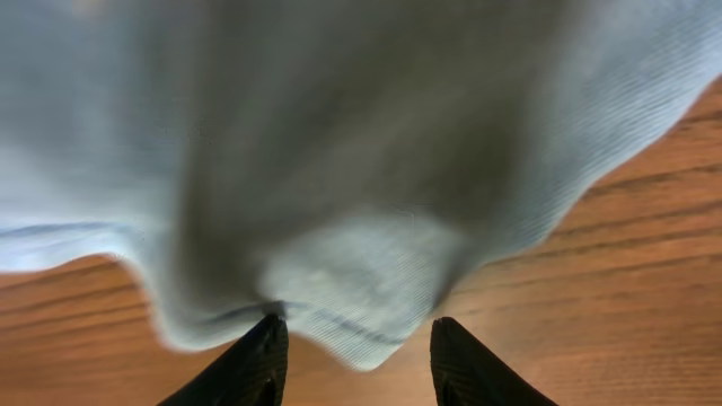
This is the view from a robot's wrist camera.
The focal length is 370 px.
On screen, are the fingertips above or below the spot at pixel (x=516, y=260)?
below
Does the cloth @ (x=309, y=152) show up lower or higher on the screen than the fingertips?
higher
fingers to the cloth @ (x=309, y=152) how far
5.0 centimetres
